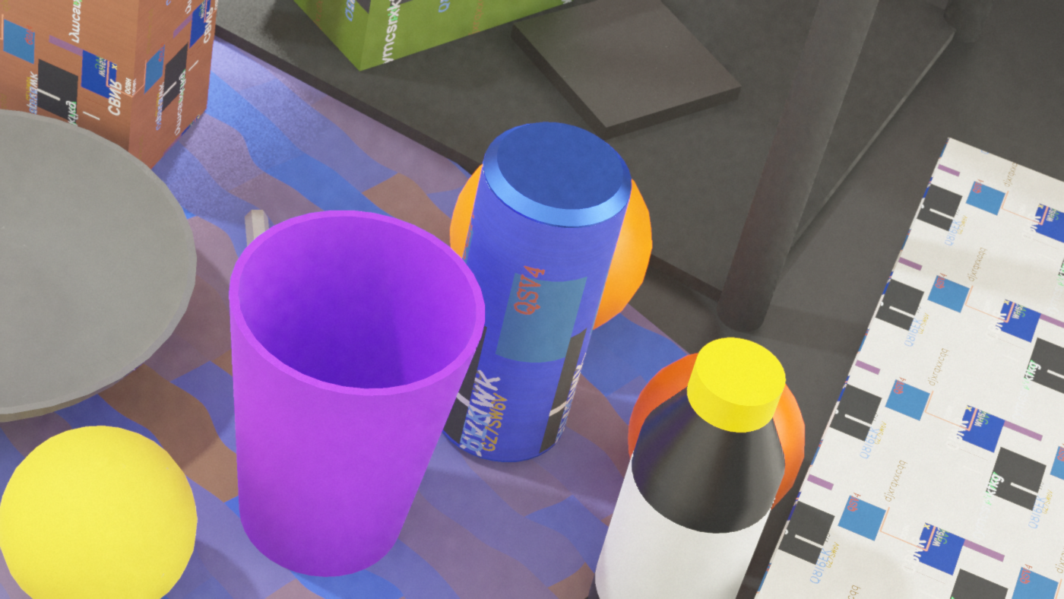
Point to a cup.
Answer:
(346, 331)

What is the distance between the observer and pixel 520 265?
79.7 cm

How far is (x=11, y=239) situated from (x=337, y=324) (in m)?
0.164

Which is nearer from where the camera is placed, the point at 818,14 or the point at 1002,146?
the point at 818,14

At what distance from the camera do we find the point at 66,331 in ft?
2.875

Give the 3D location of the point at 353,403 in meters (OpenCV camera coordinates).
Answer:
(-0.058, 0.034, 0.737)

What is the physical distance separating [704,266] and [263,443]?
25.8 cm

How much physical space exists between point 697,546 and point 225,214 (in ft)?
0.912

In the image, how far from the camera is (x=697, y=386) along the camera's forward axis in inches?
29.23

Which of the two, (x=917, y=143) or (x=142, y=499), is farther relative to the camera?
(x=917, y=143)

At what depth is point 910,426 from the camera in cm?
85.2

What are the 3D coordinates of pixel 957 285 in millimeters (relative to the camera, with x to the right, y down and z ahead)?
(170, -6, 912)

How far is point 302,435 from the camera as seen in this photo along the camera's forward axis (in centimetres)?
75.5

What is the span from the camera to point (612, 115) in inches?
39.67

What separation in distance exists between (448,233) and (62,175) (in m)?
0.161

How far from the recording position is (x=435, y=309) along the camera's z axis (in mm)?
799

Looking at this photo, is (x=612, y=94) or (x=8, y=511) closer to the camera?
(x=8, y=511)

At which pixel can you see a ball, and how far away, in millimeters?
[97, 518], 746 millimeters

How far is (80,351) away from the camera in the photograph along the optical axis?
2.854 ft
